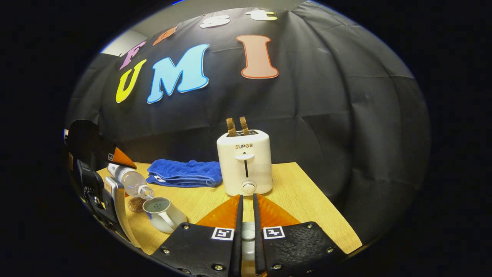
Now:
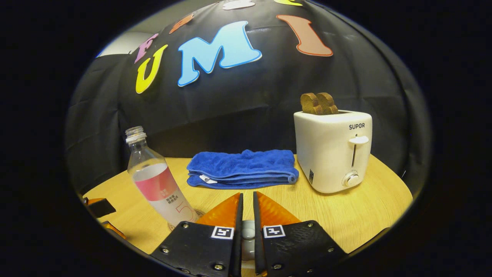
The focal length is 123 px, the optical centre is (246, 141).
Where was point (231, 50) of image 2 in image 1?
[187, 76]
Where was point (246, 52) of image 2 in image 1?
[198, 78]
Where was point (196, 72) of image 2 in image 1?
[161, 93]
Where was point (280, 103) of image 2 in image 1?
[218, 123]
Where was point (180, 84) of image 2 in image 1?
[148, 101]
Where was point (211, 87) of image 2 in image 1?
[170, 107]
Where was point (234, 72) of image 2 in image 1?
[186, 96]
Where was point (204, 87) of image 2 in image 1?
[165, 106]
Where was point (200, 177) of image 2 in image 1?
[155, 176]
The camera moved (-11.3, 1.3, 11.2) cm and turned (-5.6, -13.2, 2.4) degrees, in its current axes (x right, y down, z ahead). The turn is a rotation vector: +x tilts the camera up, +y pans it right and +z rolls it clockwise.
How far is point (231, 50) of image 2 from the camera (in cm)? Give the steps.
Match in image 1: (187, 76)
Lens distortion: too large to triangulate
Depth by eye ≈ 32.1 cm
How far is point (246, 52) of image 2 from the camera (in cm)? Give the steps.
Match in image 1: (198, 78)
Lens distortion: too large to triangulate
Depth by eye ≈ 31.3 cm
